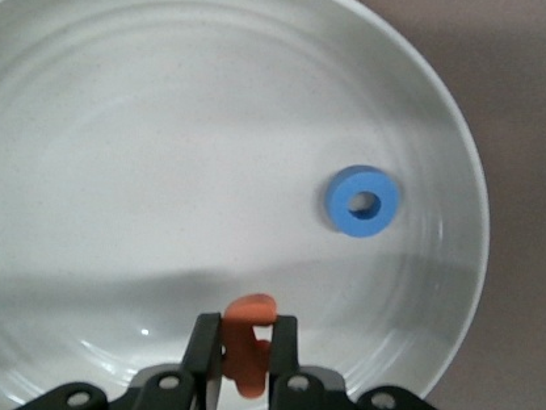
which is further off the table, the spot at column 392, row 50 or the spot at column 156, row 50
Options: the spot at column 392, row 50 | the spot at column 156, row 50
the spot at column 392, row 50
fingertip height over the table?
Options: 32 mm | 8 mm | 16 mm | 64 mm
32 mm
